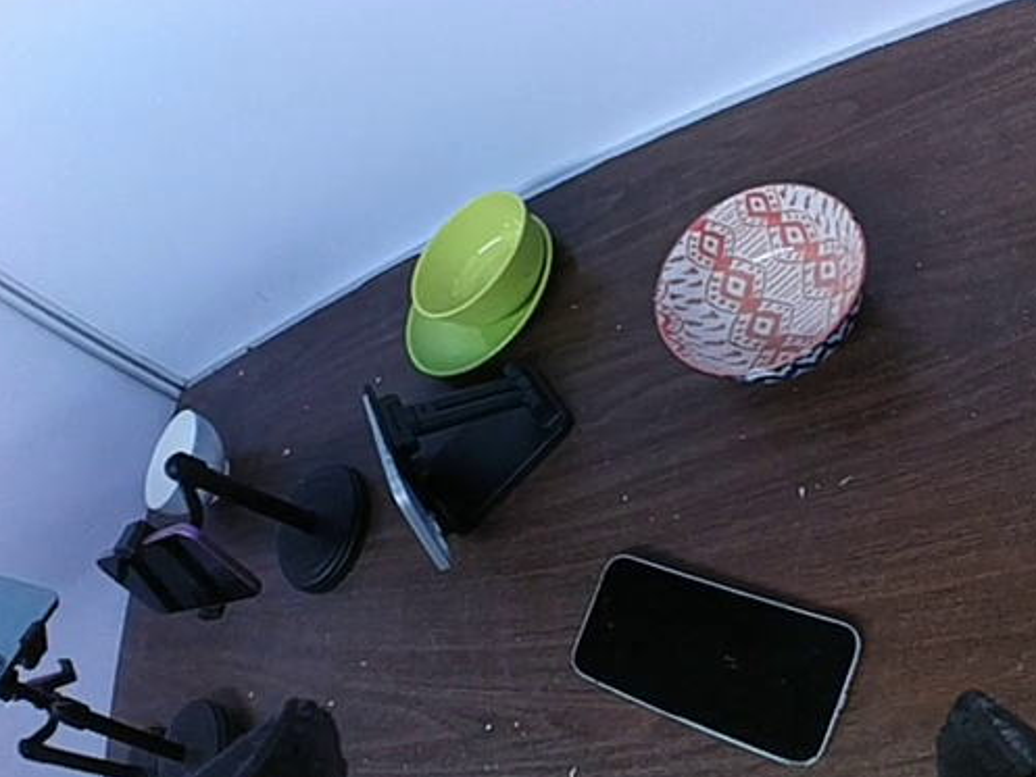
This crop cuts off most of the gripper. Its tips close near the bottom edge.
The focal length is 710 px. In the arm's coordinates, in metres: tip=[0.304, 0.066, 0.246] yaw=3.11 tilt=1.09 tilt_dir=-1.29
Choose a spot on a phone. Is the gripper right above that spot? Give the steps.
Phone: pixel (747, 667)
Where the gripper would land: (912, 754)
Offset right in the image: about -0.073 m
Offset up in the image: about 0.052 m
Image right, in the arm's axes = (cos(yaw), sin(yaw)) = (cos(3.11), sin(3.11)) = (-1.000, 0.032)
Image up, in the arm's axes = (-sin(yaw), cos(yaw)) = (-0.032, -1.000)
Move = offset right * image right + offset up * image up = -0.073 * (-1.000, 0.032) + 0.052 * (-0.032, -1.000) = (0.071, -0.054) m
New position = tip + move = (0.304, 0.066) + (0.071, -0.054) = (0.375, 0.012) m
Length of the move = sqrt(0.071^2 + (-0.054)^2) = 0.089 m
Lined up (within 0.02 m)? 0.089 >= 0.02, so no
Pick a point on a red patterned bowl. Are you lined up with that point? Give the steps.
Red patterned bowl: pixel (761, 282)
Where the gripper would land: (912, 754)
Offset right in the image: about -0.036 m
Offset up in the image: about 0.264 m
Image right, in the arm's axes = (cos(yaw), sin(yaw)) = (cos(3.11), sin(3.11)) = (-1.000, 0.032)
Image up, in the arm's axes = (-sin(yaw), cos(yaw)) = (-0.032, -1.000)
Move = offset right * image right + offset up * image up = -0.036 * (-1.000, 0.032) + 0.264 * (-0.032, -1.000) = (0.028, -0.265) m
New position = tip + move = (0.304, 0.066) + (0.028, -0.265) = (0.332, -0.199) m
Length of the move = sqrt(0.028^2 + (-0.265)^2) = 0.266 m
Lined up (within 0.02 m)? 0.266 >= 0.02, so no
